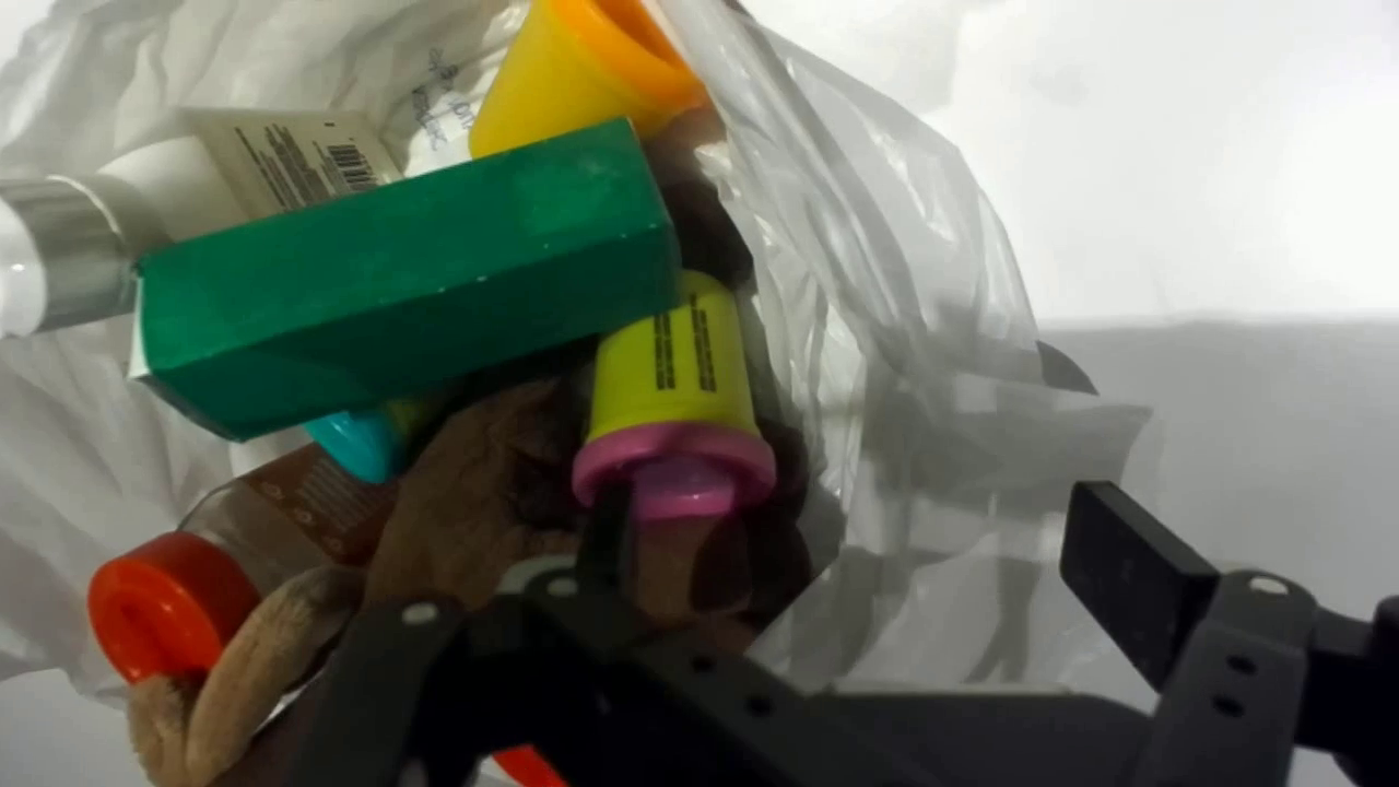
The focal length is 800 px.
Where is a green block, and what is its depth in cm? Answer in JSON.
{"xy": [415, 279], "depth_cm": 16.9}
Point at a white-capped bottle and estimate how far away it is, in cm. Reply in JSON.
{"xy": [250, 163], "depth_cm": 20.2}
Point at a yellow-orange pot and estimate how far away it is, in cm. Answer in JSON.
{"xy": [568, 77], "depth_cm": 18.2}
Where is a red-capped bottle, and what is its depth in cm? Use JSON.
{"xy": [171, 607], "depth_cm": 19.2}
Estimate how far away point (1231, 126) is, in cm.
18.4
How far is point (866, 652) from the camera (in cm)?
20.2
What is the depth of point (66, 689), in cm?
43.5
